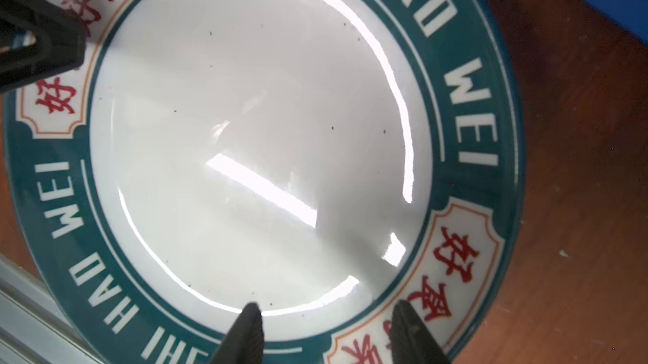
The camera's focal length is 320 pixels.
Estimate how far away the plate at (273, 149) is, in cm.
12.4
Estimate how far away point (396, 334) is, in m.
0.089
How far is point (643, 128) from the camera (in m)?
0.122
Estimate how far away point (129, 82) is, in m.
0.138
